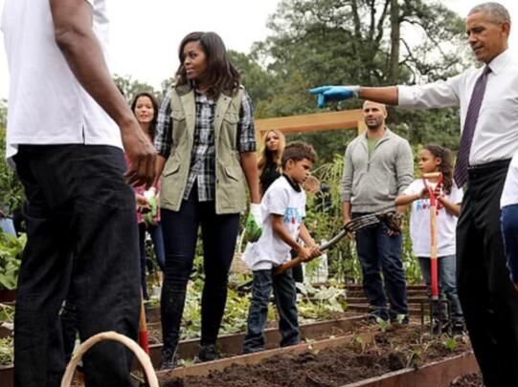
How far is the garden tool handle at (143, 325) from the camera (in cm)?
299.4
